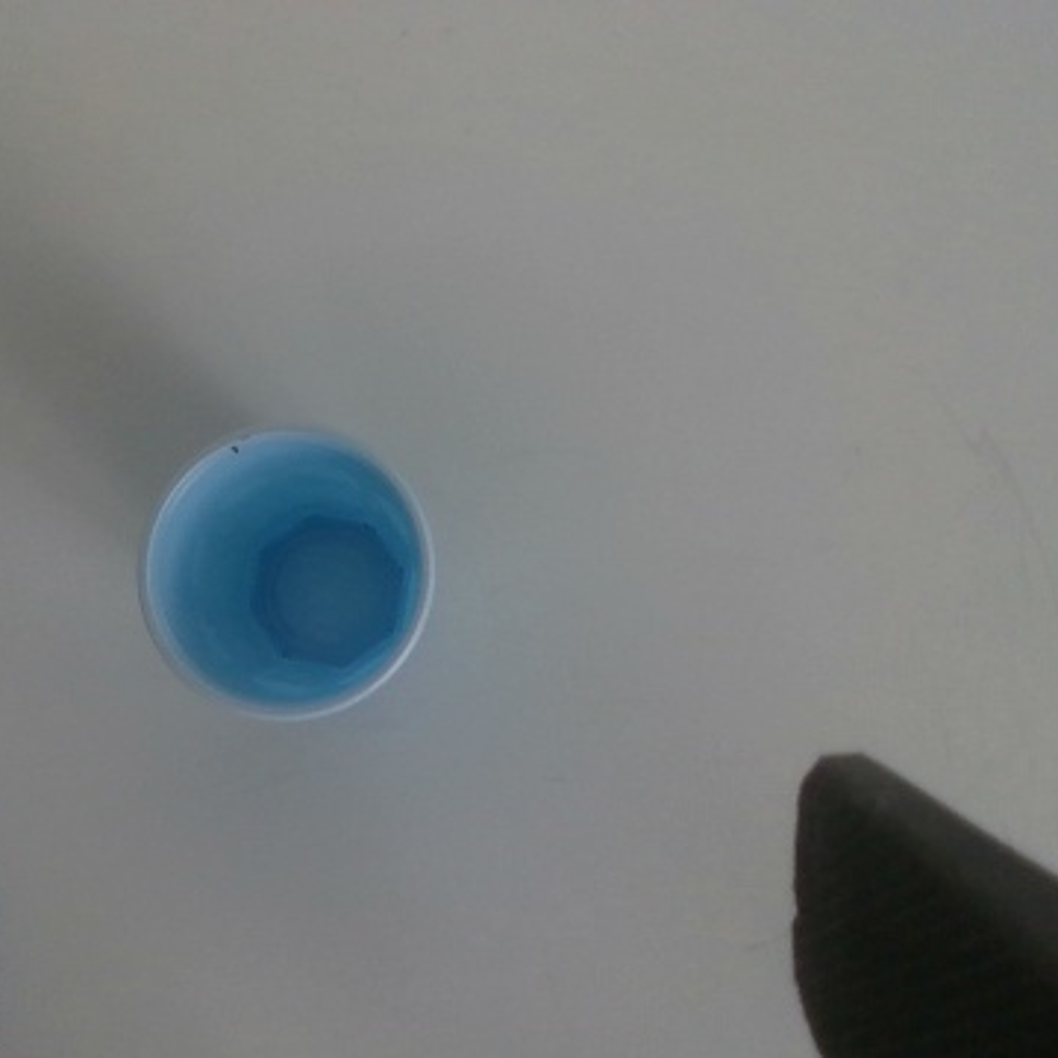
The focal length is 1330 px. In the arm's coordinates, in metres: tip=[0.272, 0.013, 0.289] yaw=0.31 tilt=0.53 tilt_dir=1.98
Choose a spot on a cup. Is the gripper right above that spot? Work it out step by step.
Cup: at (289, 539)
Where the gripper would land: (441, 786)
Error right in the image: about -0.041 m
Error up in the image: about 0.072 m
Image right, in the arm's axes = (cos(yaw), sin(yaw)) = (cos(0.31), sin(0.31)) = (0.952, 0.305)
Image up, in the arm's axes = (-sin(yaw), cos(yaw)) = (-0.305, 0.952)
Move = error right * image right + error up * image up = -0.041 * (0.952, 0.305) + 0.072 * (-0.305, 0.952) = (-0.061, 0.056) m
Goal = tip + move = (0.272, 0.013) + (-0.061, 0.056) = (0.211, 0.069) m
Distance to move = sqrt((-0.061)^2 + 0.056^2) = 0.083 m
Lined up (within 0.02 m)? 0.083 >= 0.02, so no
